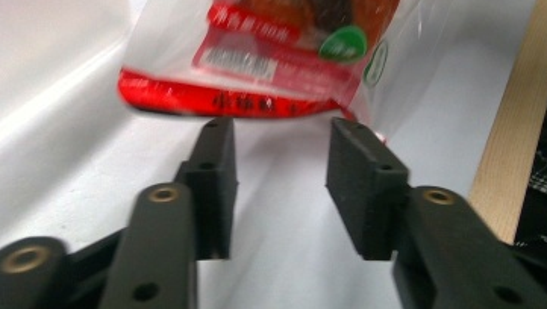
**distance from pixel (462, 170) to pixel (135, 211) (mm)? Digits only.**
150

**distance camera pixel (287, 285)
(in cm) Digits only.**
12.4

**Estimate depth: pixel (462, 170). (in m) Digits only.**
0.159

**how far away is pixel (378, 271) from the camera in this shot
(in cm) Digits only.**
13.0

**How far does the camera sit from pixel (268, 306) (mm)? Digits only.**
119

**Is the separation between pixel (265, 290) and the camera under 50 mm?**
No.

